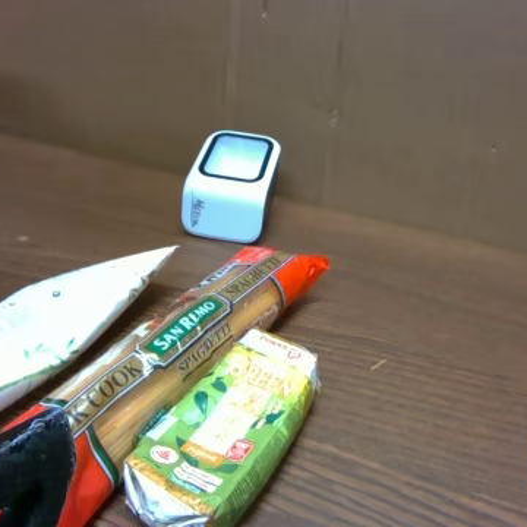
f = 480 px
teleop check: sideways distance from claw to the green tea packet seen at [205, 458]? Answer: left by 5.0 cm
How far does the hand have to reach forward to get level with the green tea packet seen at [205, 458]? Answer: 11.0 cm
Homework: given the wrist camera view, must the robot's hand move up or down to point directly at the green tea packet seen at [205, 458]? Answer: down
